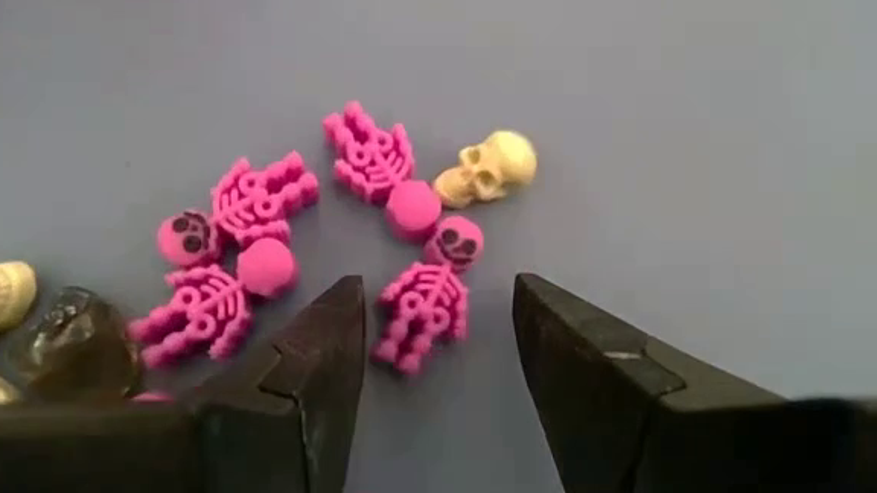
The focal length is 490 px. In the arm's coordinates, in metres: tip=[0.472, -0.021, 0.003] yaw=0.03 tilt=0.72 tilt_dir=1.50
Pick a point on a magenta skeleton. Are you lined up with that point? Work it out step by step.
Magenta skeleton: pixel (424, 306)
Spot straight below the gripper: (437, 303)
Offset right in the picture ≈ -0.004 m
Offset up in the picture ≈ -0.002 m
Picture right, in the arm's axes = (cos(yaw), sin(yaw)) = (cos(0.03), sin(0.03)) = (1.000, 0.030)
Picture up, in the arm's axes = (-sin(yaw), cos(yaw)) = (-0.030, 1.000)
Move = offset right * picture right + offset up * picture up = -0.004 * (1.000, 0.030) + (-0.002) * (-0.030, 1.000) = (-0.004, -0.002) m
Target = tip + move = (0.472, -0.021) + (-0.004, -0.002) = (0.468, -0.023) m
Distance to move = sqrt((-0.004)^2 + (-0.002)^2) = 0.004 m
Lined up (within 0.02 m)? 0.004 < 0.02, so yes
